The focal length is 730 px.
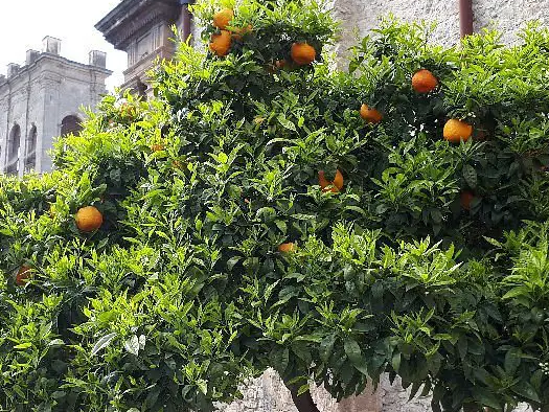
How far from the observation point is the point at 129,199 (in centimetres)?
411

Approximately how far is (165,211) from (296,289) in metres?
0.88

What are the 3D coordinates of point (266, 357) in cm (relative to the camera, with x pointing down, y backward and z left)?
(70, -339, 4)

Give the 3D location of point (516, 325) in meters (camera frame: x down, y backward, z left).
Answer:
(0.50, -3.07, -1.01)

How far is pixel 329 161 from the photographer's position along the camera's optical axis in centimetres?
359

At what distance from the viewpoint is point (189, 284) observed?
3421 mm

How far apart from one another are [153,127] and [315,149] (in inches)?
48.8

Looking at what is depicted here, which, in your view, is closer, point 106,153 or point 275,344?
point 275,344

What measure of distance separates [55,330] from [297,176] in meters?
1.62

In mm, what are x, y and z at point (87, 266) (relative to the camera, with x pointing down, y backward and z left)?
(349, -4212, 1086)

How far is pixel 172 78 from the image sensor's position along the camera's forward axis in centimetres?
411

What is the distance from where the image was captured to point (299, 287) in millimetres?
3319

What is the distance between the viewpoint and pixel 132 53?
513 inches

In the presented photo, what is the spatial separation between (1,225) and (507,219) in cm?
302

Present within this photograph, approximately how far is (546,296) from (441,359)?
0.49 m

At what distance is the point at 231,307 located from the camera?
133 inches

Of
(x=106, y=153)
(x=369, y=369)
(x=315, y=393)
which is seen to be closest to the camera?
(x=369, y=369)

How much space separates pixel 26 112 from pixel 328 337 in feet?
92.6

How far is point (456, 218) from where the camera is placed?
3703 millimetres

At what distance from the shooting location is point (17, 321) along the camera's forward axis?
13.3 feet

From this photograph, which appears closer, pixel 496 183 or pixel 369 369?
pixel 369 369

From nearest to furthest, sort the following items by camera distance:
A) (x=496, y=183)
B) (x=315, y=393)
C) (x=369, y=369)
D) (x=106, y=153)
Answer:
(x=369, y=369)
(x=496, y=183)
(x=106, y=153)
(x=315, y=393)

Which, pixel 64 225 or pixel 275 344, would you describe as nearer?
pixel 275 344
